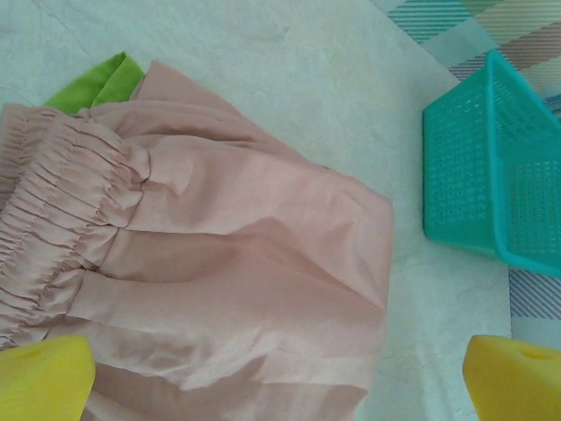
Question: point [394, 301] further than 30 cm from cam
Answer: yep

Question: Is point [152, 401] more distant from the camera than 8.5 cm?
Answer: yep

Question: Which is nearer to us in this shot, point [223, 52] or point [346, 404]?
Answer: Point [346, 404].

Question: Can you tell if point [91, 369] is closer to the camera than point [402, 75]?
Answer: yep

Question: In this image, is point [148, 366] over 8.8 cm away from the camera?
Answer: yep

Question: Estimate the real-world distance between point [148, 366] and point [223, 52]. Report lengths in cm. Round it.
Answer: I'd say 26 cm.

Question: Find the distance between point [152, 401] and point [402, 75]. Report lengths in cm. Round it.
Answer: Straight line: 49 cm.

